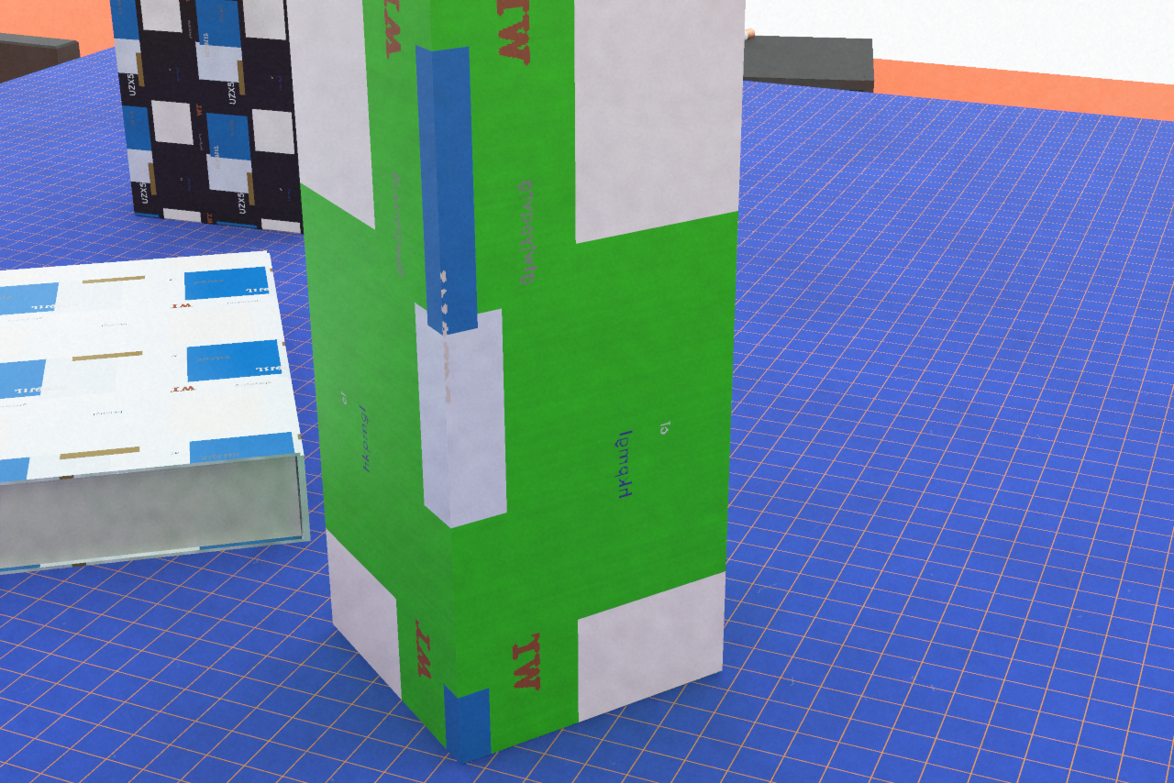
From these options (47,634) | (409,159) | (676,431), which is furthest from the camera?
(47,634)

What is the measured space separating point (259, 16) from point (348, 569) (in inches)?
14.26

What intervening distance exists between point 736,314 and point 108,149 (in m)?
0.39

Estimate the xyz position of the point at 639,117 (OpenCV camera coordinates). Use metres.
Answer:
(0.011, -0.059, 0.363)

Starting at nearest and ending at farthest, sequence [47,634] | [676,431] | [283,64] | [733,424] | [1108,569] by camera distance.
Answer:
[676,431] → [47,634] → [1108,569] → [733,424] → [283,64]

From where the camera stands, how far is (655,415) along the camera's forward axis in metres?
0.39

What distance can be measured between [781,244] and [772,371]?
0.14 m

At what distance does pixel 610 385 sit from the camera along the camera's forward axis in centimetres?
38.4

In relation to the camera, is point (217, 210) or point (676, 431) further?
point (217, 210)

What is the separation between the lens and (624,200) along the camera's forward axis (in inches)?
14.49

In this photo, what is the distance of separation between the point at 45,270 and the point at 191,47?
15.4 centimetres

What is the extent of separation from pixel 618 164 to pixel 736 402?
238mm

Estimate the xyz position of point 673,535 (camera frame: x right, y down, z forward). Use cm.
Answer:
(2.1, 3.5, 41.1)

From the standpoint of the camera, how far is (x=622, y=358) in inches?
15.08

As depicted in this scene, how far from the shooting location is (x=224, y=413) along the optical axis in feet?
1.69

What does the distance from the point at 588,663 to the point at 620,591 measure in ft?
0.06

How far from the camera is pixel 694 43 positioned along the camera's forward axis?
0.36 metres

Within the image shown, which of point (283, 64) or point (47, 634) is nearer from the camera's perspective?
point (47, 634)

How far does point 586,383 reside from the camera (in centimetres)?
38.0

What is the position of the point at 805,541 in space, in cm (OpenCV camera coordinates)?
(6.5, 4.4, 50.0)

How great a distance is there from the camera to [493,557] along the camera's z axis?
0.38 metres

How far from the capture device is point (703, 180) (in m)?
0.38
